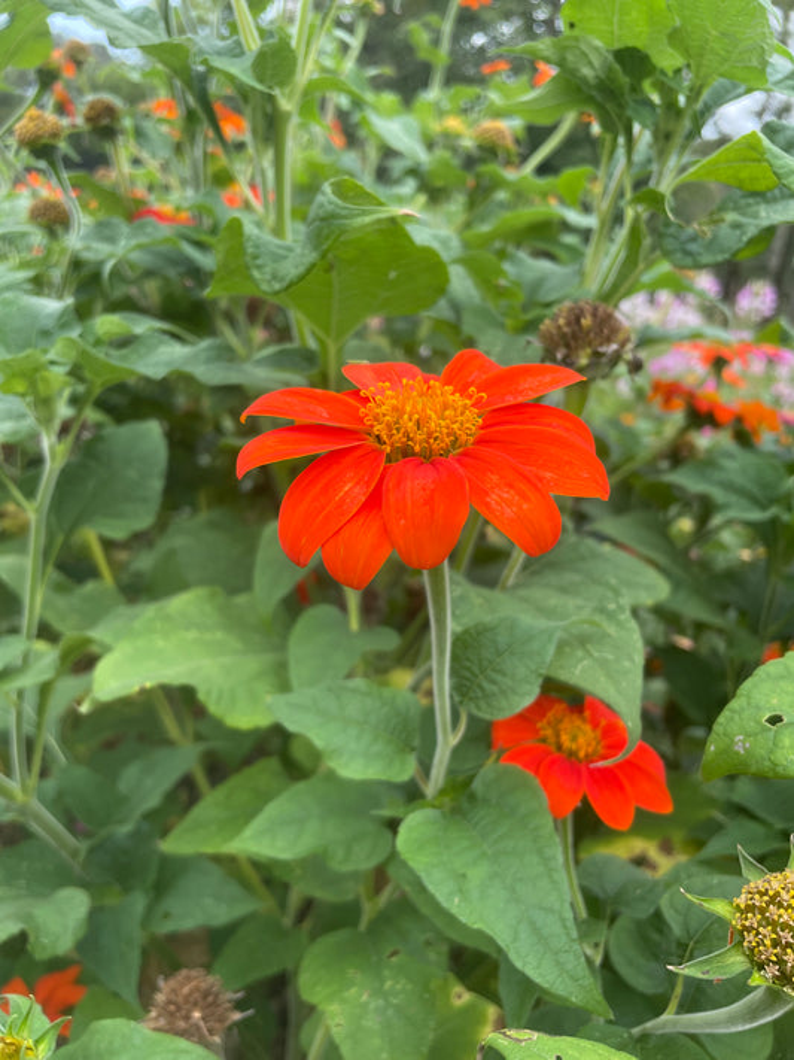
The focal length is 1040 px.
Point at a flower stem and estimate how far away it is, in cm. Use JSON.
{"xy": [440, 671], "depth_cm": 23.4}
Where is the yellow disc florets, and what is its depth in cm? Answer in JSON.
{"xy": [420, 419], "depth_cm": 22.6}
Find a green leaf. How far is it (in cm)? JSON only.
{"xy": [505, 878], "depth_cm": 22.0}
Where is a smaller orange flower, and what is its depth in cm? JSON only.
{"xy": [581, 758], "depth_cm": 26.3}
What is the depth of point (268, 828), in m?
0.262
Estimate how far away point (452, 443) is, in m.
0.226
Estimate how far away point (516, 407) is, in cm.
23.4
